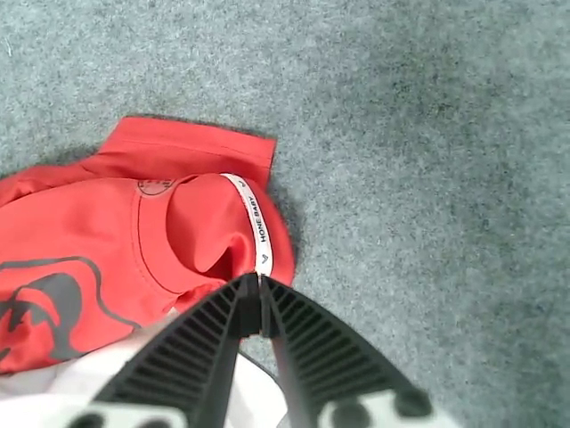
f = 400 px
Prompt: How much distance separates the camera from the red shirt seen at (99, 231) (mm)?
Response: ~218 millimeters.

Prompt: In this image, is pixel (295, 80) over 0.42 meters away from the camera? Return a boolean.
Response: False

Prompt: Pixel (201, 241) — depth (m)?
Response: ~0.213 meters.

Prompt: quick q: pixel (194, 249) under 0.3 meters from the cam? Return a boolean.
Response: True

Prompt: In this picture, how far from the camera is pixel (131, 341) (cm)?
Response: ~23.4 centimeters.

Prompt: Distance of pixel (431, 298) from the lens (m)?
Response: ~0.247 meters.

